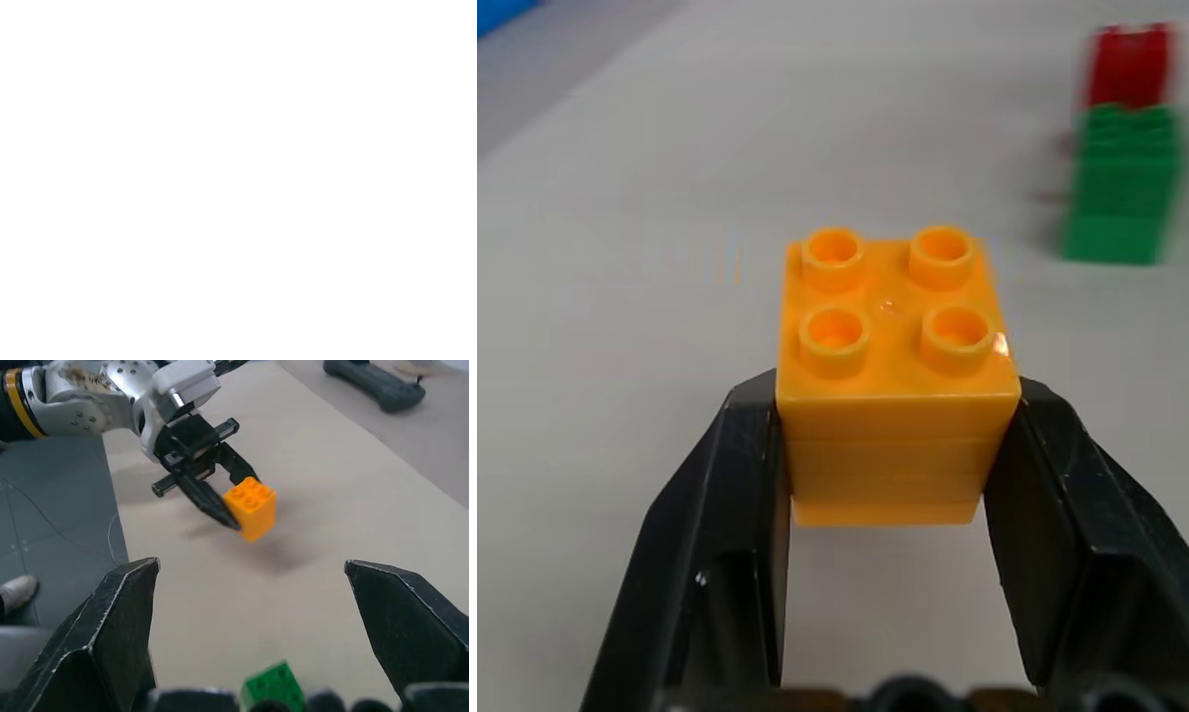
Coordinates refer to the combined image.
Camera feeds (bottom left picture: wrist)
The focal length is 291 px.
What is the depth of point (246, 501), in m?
0.24
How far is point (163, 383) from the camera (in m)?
0.22
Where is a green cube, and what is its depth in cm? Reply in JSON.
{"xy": [273, 686], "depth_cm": 18.7}
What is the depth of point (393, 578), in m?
0.08
